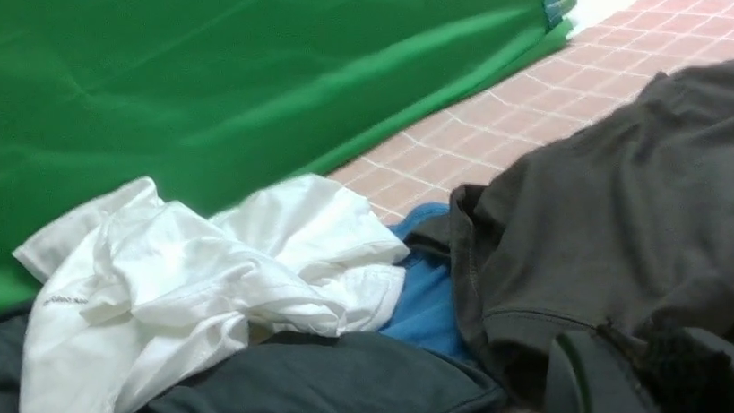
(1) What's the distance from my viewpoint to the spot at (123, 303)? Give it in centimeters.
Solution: 52
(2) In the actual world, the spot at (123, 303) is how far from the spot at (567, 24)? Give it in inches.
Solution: 24
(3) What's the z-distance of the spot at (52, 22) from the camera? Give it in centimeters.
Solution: 59
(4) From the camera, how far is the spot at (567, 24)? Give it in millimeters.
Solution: 901
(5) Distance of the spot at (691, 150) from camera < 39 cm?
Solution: no
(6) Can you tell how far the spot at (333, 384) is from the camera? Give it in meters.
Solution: 0.44
